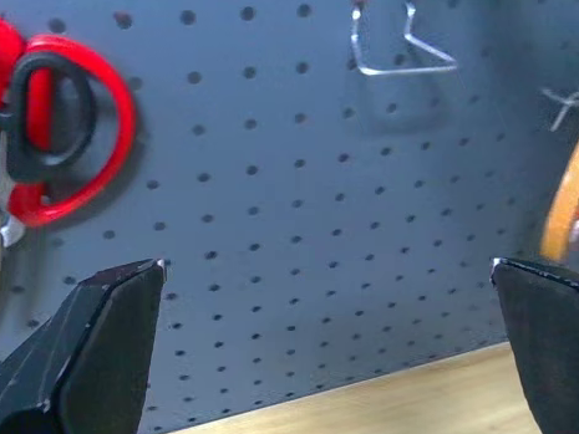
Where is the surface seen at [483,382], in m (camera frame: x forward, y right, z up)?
(0.377, 0.152, -0.130)

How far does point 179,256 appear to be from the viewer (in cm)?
26.0

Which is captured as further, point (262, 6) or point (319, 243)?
point (319, 243)

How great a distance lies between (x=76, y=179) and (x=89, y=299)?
15.5 centimetres

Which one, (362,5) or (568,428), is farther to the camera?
(362,5)

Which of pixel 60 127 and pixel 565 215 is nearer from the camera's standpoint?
pixel 60 127

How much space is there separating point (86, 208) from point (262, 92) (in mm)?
97

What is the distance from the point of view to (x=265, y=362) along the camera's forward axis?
1.082 feet

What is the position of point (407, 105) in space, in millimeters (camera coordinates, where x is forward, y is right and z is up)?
(251, 60, 57)

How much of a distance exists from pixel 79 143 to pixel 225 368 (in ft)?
0.627

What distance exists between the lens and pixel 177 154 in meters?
0.227

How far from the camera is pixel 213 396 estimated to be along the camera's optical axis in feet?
1.090

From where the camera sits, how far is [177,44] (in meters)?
0.201

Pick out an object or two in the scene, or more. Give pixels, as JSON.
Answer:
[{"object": "bare wire hook", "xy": [410, 32]}]

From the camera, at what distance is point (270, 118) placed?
0.759 feet

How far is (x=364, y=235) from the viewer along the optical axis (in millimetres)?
292

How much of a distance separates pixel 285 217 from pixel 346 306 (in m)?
0.091

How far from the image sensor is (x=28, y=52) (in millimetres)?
167
